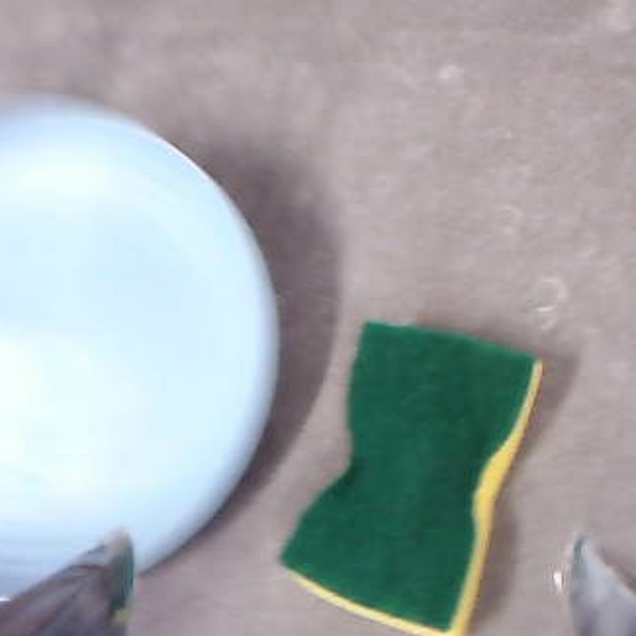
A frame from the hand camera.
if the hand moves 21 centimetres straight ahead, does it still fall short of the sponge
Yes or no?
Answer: No.
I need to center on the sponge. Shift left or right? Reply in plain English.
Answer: Right, judging by the image.
